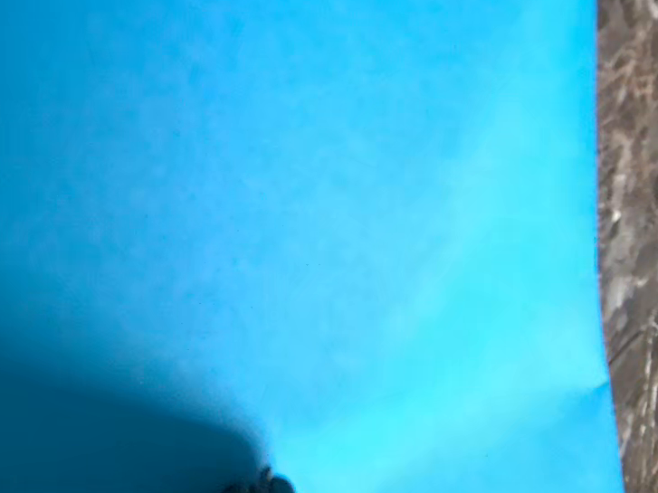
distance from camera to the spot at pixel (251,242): 8.4 cm
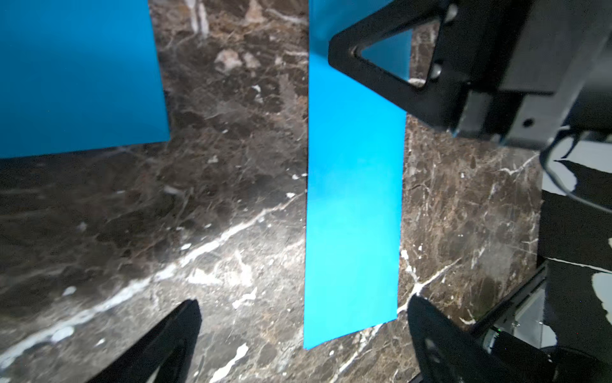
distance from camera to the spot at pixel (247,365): 15.9 cm
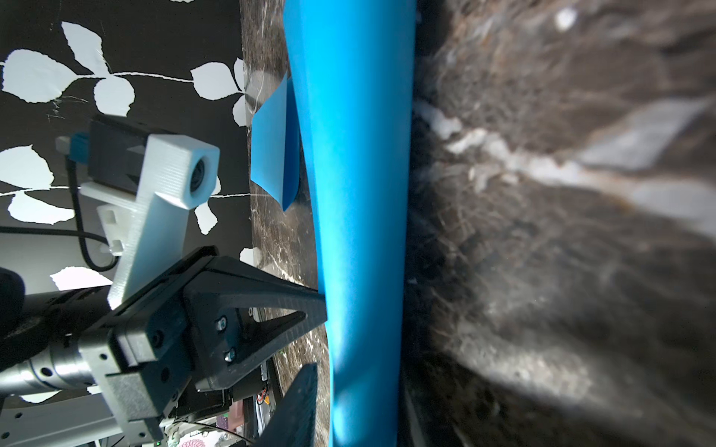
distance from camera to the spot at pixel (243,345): 14.1 cm
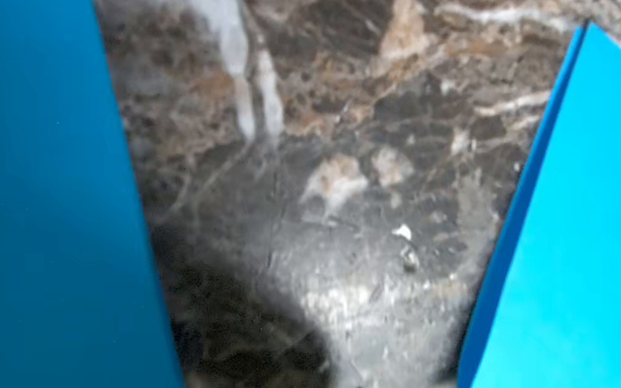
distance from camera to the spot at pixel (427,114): 9.8 cm
